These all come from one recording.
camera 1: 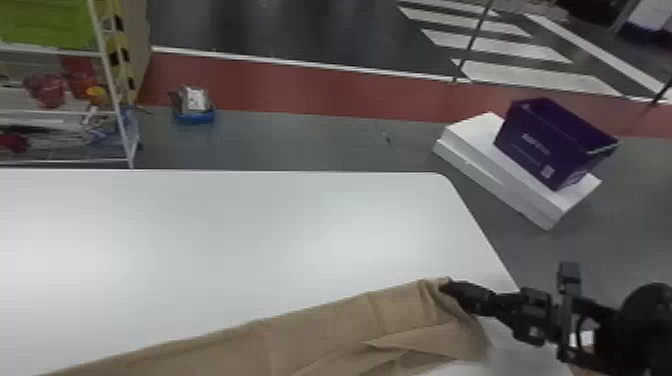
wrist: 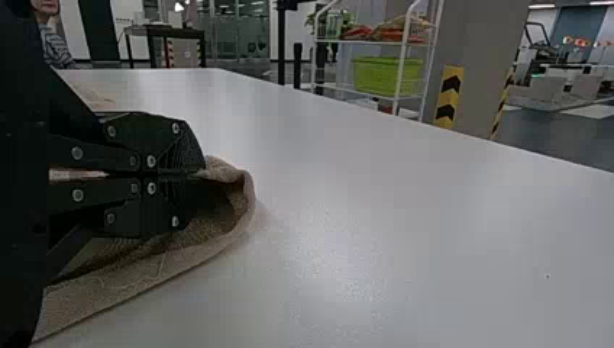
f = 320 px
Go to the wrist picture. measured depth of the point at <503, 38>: 225 cm.
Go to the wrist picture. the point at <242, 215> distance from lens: 20 cm.
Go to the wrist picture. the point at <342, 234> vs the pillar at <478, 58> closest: The point at <342, 234>.
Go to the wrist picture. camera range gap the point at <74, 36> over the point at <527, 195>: 505 cm.
